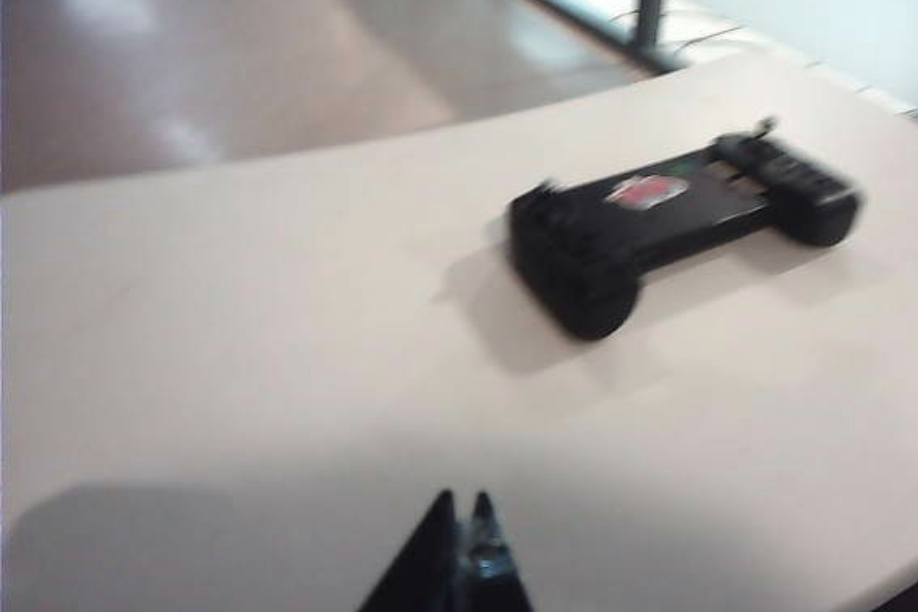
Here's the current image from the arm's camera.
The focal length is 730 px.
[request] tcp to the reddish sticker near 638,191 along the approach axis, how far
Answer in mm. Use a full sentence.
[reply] The forward offset of the reddish sticker near 638,191 from the gripper's fingertips along the tool axis is 369 millimeters.
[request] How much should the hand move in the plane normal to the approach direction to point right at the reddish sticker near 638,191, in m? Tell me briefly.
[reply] Move the gripper 0.076 meters right and 0.135 meters down.
